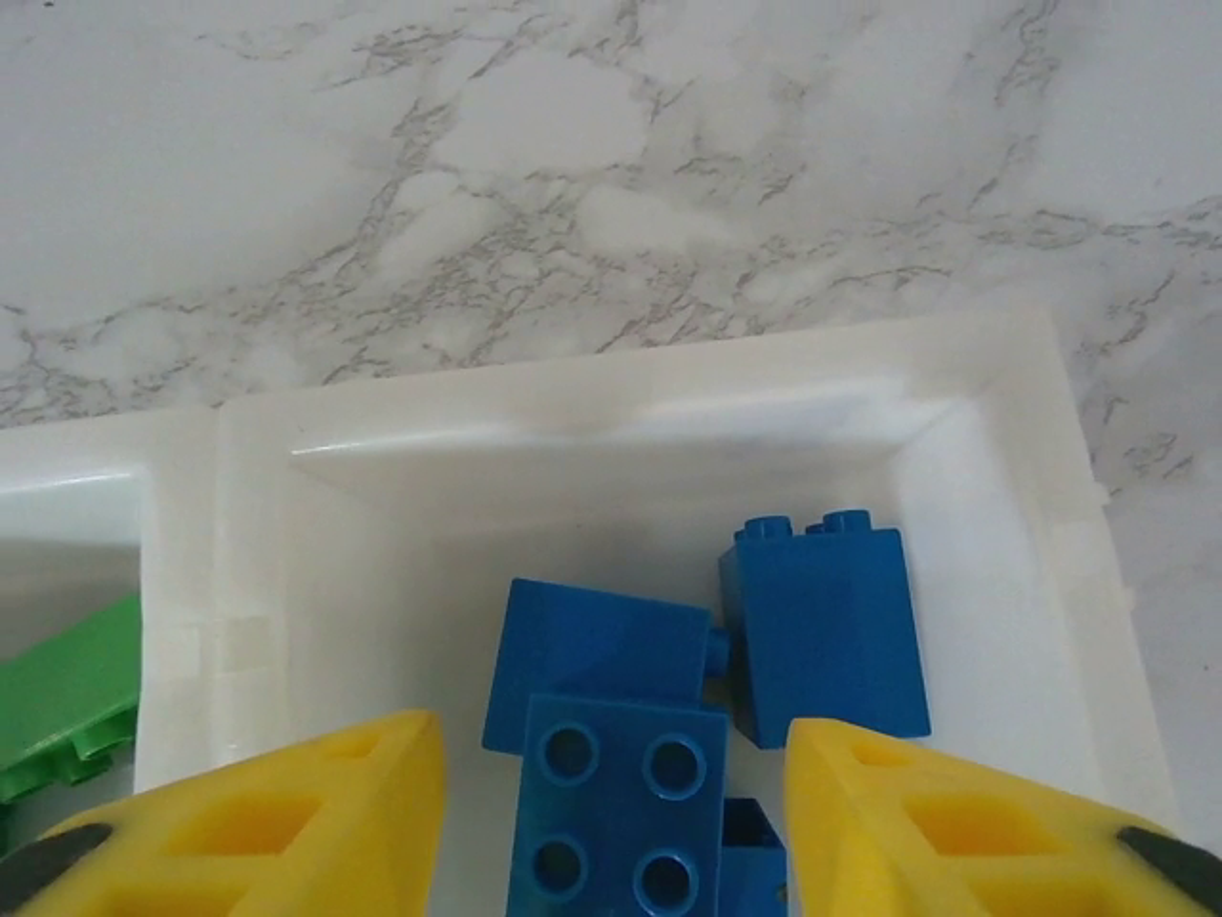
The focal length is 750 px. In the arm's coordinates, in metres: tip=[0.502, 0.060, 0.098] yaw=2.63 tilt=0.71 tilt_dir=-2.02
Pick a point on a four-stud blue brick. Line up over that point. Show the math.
Four-stud blue brick: at (611, 822)
Going straight down, the gripper lands at: (623, 741)
Offset right in the picture: about -0.002 m
Offset up in the picture: about -0.011 m
Picture right, in the arm's axes = (cos(yaw), sin(yaw)) = (cos(2.63), sin(2.63)) = (-0.872, 0.490)
Picture up, in the arm's axes = (-sin(yaw), cos(yaw)) = (-0.490, -0.872)
Move = offset right * picture right + offset up * picture up = -0.002 * (-0.872, 0.490) + (-0.011) * (-0.490, -0.872) = (0.007, 0.009) m
Target = tip + move = (0.502, 0.060) + (0.007, 0.009) = (0.509, 0.069) m
Length of the move = sqrt(0.007^2 + 0.009^2) = 0.011 m
Lined up to begin with (within 0.02 m)? 0.011 < 0.02, so yes
